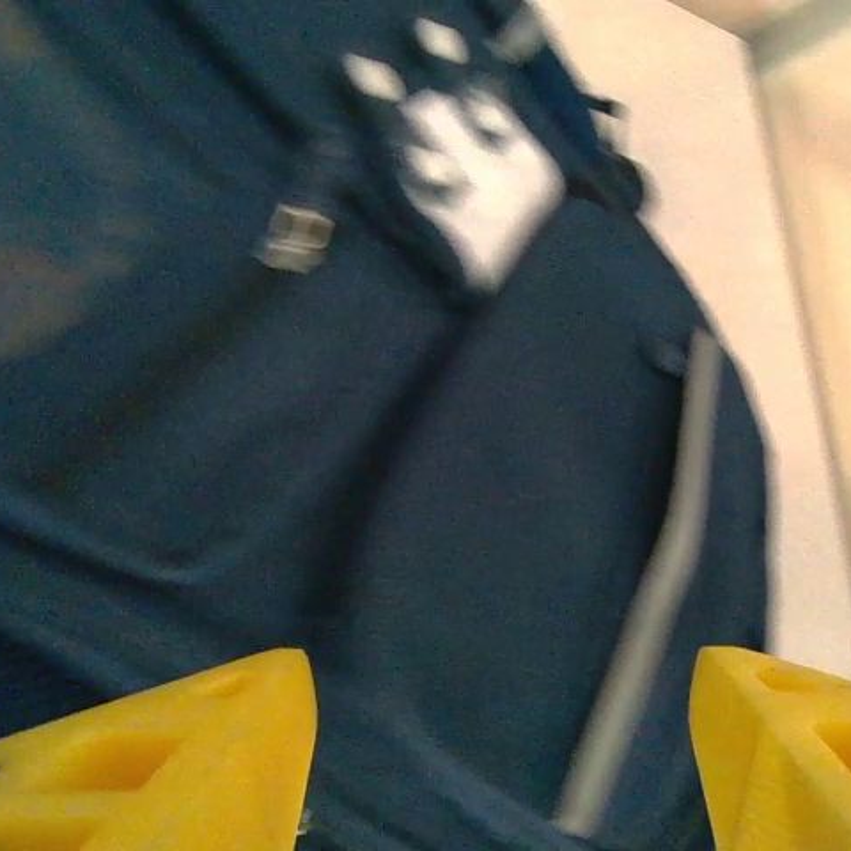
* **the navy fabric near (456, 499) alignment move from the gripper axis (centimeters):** left: 1.3, down: 4.1
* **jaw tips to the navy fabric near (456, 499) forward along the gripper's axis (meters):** 0.114
